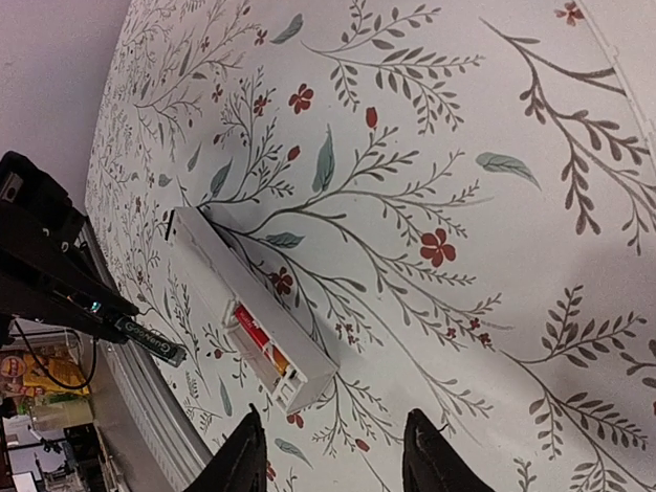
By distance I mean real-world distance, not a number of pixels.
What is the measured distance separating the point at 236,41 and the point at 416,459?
0.843ft

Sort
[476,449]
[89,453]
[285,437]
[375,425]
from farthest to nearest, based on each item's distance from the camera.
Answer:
[89,453] > [285,437] > [375,425] > [476,449]

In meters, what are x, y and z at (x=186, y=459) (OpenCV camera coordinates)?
(-0.142, 0.214, 0.296)

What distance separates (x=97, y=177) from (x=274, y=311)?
0.498 metres

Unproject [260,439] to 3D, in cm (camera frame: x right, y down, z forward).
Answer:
(-1.9, 5.3, 8.8)

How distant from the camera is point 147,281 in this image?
1.066 feet

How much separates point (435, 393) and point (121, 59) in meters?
0.612

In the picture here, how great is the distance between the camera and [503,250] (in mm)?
111

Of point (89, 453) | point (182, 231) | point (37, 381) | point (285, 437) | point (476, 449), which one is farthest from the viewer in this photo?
point (89, 453)

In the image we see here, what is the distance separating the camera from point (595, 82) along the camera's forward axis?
0.085 meters

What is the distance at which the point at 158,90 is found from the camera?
314mm

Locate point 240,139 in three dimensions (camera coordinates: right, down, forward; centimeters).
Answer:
(-5.4, -6.6, 21.0)

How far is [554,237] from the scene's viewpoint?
99 mm

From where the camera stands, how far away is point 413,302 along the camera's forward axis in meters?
0.135

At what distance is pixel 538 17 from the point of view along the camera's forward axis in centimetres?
9.4

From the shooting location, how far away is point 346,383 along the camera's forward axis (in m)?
0.158

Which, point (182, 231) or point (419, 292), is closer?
point (419, 292)

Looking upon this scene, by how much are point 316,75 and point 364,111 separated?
3.9 centimetres

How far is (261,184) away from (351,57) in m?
0.085

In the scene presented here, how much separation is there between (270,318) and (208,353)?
0.105m

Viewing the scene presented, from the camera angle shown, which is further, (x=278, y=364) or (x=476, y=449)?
(x=278, y=364)

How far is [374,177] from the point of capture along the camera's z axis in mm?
146

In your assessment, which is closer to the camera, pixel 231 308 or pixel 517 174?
pixel 517 174
